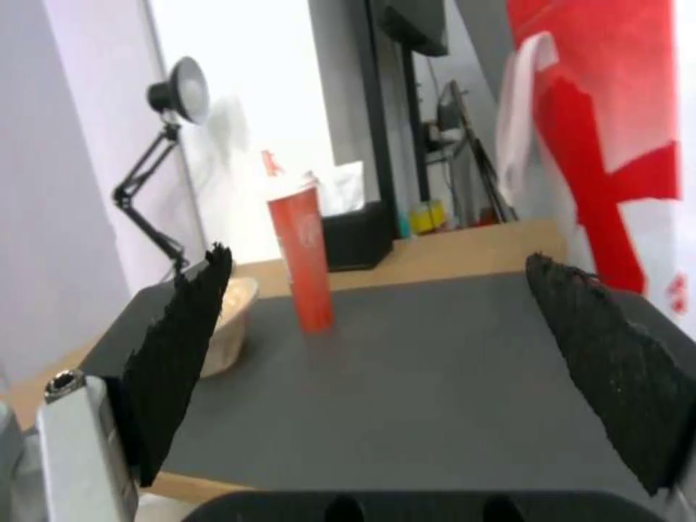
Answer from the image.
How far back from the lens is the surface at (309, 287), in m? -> It's 0.548 meters away.
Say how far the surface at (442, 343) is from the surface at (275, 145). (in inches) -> Around 29.0 inches.
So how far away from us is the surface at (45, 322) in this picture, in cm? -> Somewhere near 110.5 centimeters.
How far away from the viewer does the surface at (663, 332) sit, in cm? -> About 7.7 centimeters from the camera.
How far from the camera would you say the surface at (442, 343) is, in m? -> It's about 0.450 meters away.
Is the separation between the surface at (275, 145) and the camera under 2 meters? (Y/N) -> Y
